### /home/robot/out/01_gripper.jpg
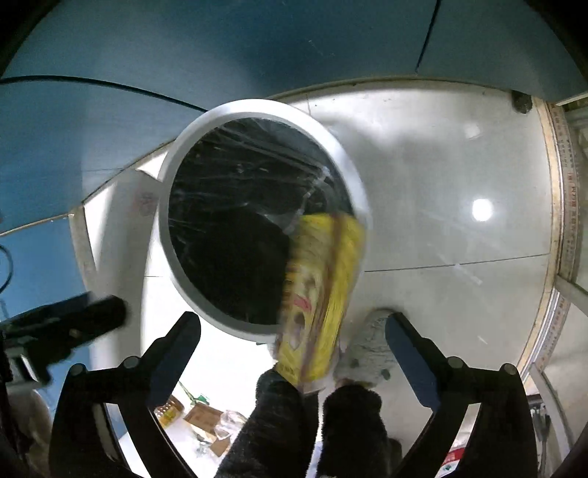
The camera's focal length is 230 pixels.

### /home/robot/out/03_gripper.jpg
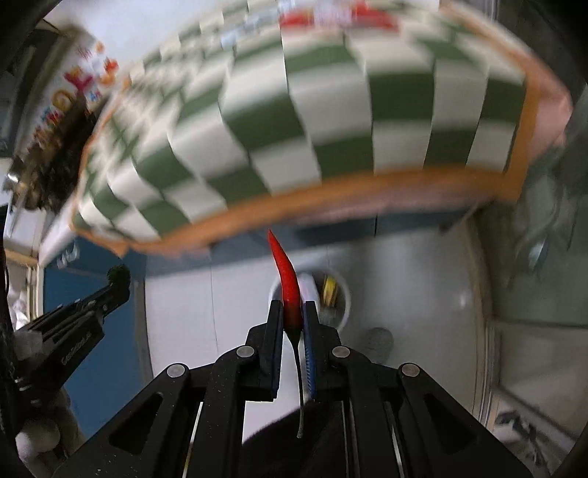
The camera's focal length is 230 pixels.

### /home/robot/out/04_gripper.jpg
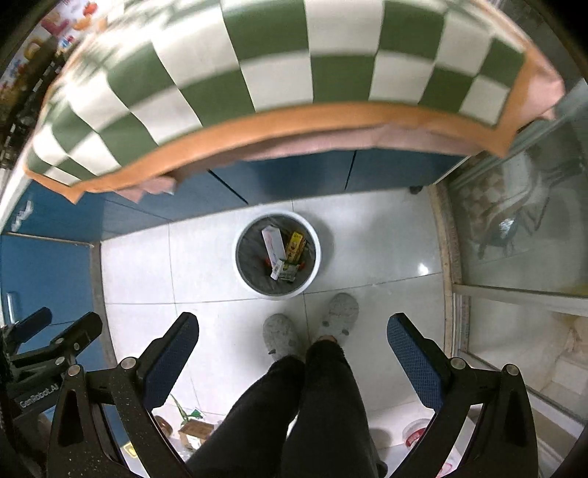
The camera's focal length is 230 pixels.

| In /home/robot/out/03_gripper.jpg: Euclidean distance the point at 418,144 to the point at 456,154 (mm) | 73 |
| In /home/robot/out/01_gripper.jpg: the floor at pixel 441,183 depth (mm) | 356 |
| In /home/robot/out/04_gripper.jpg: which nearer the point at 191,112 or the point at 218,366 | point at 191,112 |
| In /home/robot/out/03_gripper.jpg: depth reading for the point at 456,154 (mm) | 239 |
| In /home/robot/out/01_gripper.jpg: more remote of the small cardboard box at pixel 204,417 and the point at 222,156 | small cardboard box at pixel 204,417 |
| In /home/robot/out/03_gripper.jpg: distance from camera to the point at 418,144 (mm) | 234 |
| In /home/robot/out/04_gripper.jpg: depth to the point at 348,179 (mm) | 650 |
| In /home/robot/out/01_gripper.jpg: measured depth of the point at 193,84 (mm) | 221 |
